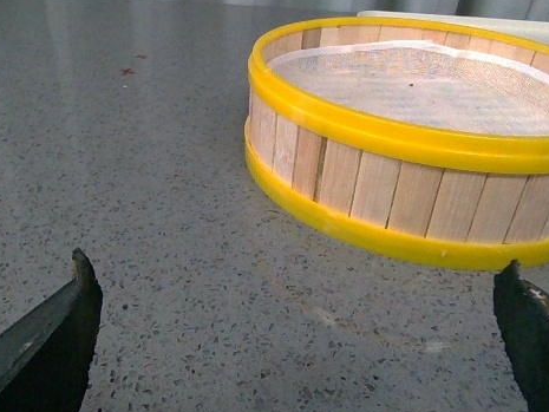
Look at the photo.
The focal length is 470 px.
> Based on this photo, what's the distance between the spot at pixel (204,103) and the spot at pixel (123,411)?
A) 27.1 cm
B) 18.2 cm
A
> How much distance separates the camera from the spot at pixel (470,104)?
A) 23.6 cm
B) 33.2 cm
B
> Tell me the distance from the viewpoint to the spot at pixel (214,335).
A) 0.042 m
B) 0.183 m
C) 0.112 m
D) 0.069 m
B
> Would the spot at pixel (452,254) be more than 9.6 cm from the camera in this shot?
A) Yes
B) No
A
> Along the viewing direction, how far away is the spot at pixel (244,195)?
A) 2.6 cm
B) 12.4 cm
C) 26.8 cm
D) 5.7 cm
C
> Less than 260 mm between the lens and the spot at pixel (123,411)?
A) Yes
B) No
A
